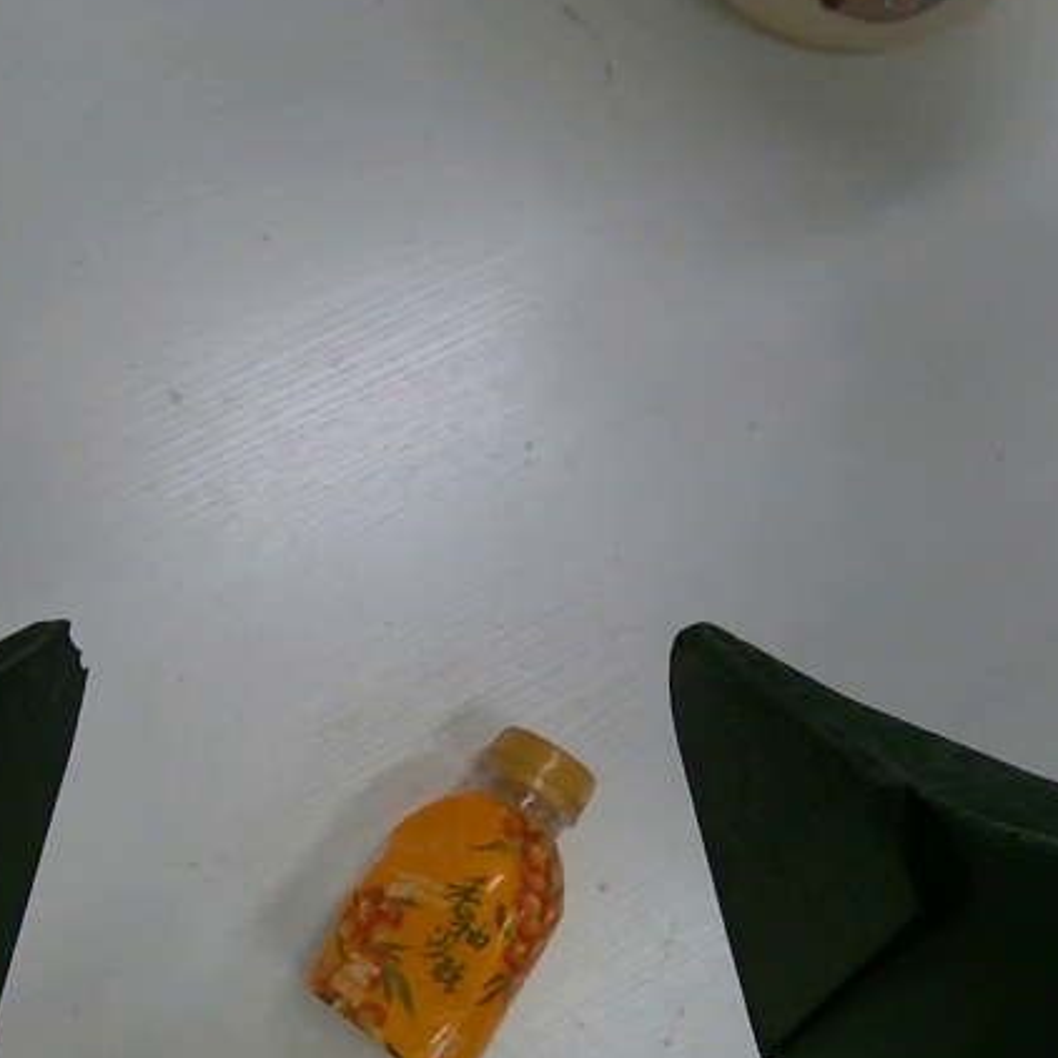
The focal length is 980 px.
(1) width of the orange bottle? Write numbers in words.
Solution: Sixty-two millimetres.
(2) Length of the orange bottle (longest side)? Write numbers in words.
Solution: One hundred thirteen millimetres.
